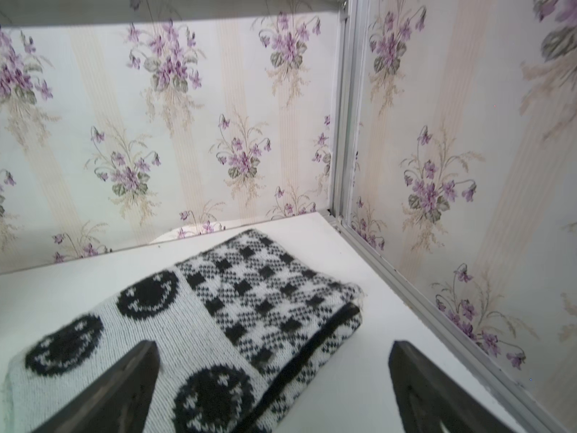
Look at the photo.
| estimated depth of the point at (x=341, y=60) | 467 mm |
| the point at (x=121, y=403) range from camera | 73 mm |
| deeper of the point at (x=217, y=303) and the point at (x=488, y=305) | the point at (x=488, y=305) |
| the point at (x=542, y=219) distance to camera | 264 mm |
| depth reading for the point at (x=18, y=294) | 340 mm |
| spatial distance the point at (x=121, y=403) to the point at (x=18, y=294) | 457 mm |
| the point at (x=183, y=138) distance to camera | 440 mm |
